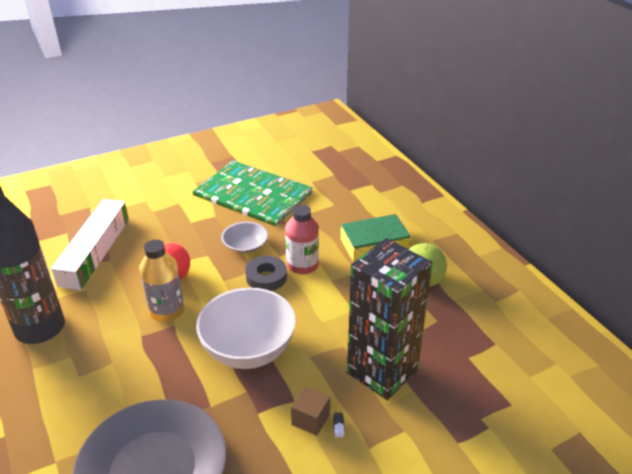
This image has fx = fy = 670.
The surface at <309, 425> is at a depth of 86.5 centimetres.
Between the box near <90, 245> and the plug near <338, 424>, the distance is 53.0 centimetres.
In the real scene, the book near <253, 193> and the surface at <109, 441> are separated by 57.9 centimetres, point to point.
